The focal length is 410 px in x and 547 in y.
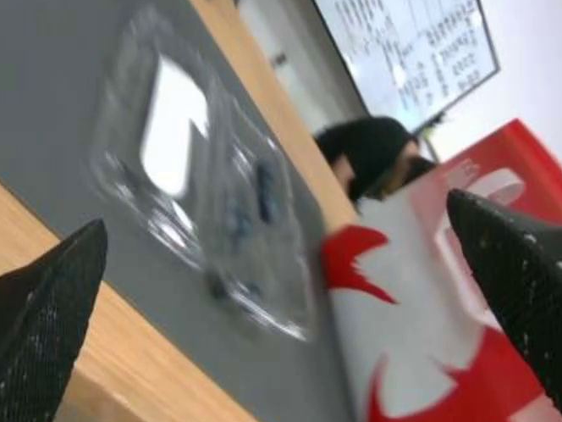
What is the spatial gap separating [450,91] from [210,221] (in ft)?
10.18

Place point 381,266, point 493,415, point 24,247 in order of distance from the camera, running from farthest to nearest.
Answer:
point 381,266 > point 493,415 > point 24,247

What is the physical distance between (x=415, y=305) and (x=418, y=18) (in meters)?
2.65

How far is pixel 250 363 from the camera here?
1.085 feet

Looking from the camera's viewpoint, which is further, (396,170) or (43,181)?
(396,170)

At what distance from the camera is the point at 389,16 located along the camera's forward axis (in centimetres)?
279.6

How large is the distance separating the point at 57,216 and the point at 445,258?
1.404ft

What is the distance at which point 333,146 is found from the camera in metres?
2.14

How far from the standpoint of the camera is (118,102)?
0.30m

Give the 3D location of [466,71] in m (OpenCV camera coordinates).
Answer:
(1.312, -0.746, 3.022)

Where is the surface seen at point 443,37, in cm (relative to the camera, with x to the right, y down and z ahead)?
(110.2, -89.2, 288.7)

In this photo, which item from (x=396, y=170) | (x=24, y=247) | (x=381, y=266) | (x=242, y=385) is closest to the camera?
(x=24, y=247)

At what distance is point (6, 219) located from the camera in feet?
0.60

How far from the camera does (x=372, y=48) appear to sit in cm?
291.6

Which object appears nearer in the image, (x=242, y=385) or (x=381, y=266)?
(x=242, y=385)

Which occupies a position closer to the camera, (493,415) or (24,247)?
(24,247)

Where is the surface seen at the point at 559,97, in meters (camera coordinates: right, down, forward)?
(1.986, -0.615, 3.119)

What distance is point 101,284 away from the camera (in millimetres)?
221

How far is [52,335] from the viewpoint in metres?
0.09

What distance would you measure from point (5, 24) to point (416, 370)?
452mm

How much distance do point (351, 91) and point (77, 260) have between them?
3393 mm

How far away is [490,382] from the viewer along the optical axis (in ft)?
1.42

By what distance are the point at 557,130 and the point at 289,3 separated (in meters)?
2.12
